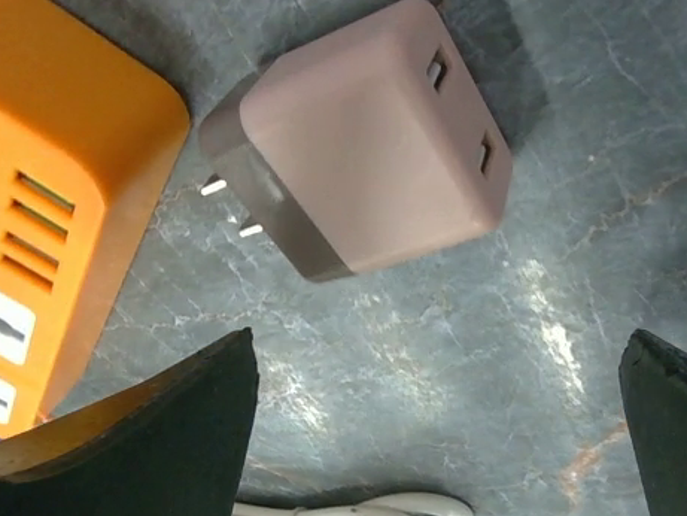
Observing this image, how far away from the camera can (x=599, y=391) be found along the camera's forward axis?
0.553 feet

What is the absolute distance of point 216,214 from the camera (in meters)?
0.173

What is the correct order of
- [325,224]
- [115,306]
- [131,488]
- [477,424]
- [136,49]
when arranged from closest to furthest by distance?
[131,488], [325,224], [136,49], [477,424], [115,306]

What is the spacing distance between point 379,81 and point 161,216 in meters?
0.099

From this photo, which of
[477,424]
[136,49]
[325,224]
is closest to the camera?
[325,224]

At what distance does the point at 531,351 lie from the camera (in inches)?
6.59

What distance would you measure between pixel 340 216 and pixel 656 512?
0.084 metres

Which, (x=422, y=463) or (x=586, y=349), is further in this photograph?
(x=422, y=463)

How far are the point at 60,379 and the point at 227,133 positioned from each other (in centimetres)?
12.8

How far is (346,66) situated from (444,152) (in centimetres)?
2.1

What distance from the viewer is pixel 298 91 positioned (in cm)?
10.7

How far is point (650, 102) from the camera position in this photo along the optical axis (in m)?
0.111

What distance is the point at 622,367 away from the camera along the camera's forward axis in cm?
14.1

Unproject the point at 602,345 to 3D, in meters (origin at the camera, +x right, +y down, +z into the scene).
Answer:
(0.066, 0.022, 0.156)

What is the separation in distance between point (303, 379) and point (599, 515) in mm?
113

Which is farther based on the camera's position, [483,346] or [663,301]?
[483,346]

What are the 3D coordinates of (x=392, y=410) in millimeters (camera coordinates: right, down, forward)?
(17, 50, 209)

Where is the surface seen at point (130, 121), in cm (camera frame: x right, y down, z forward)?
(-4.2, -2.7, 13.7)

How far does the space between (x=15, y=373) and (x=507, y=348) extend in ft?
0.464

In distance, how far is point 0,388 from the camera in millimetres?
212

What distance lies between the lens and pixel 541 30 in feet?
0.362

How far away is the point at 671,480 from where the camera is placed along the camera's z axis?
10.8 cm

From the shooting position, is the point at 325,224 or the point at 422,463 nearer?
the point at 325,224
